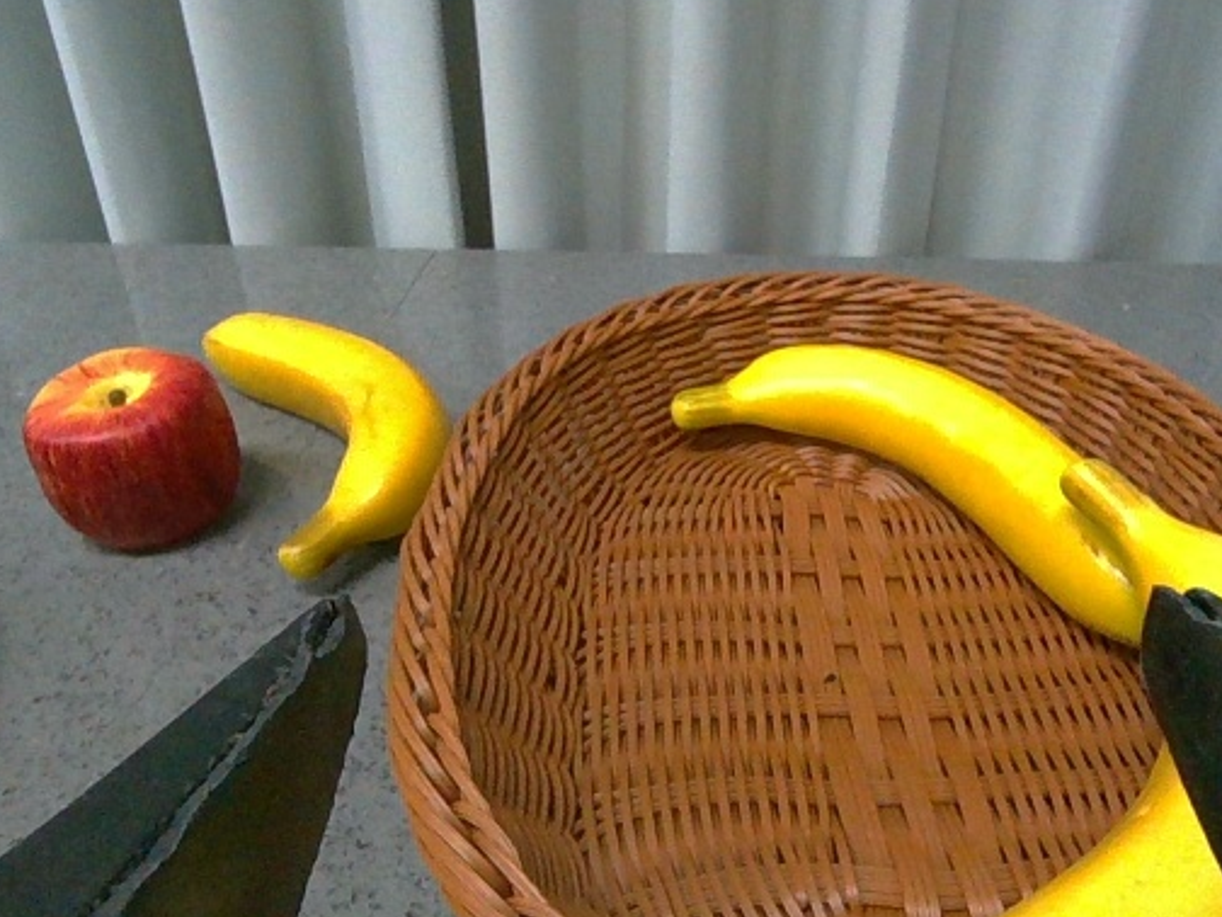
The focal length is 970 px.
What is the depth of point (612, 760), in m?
0.263
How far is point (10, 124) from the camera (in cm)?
61.3
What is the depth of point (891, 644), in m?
0.303
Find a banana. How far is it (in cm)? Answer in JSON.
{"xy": [323, 374], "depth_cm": 40.4}
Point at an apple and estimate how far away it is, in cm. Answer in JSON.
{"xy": [129, 430], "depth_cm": 33.0}
